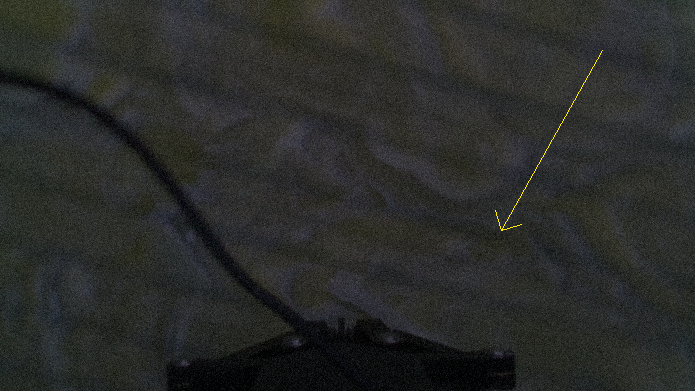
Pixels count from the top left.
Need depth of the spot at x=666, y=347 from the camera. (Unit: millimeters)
About 304 millimeters.
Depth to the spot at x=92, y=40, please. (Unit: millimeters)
The camera is 281 millimeters from the spot at x=92, y=40.
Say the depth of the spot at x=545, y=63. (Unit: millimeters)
The camera is 277 millimeters from the spot at x=545, y=63.
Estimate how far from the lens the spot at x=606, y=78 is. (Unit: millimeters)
That's 278 millimeters.
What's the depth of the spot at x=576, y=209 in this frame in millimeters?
Its depth is about 291 millimeters.
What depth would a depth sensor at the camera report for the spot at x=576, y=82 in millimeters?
Close to 279 millimeters.
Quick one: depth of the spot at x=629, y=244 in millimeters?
It's roughly 294 millimeters from the lens.
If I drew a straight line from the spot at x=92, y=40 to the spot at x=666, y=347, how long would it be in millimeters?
388 millimeters
